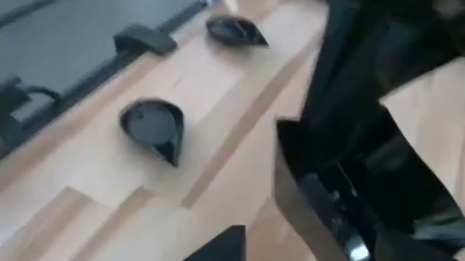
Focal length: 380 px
How far am I from the glossy black teardrop plate seen at (152, 120), measured at the fingertips?
[A] 234 millimeters
[B] 329 millimeters
A

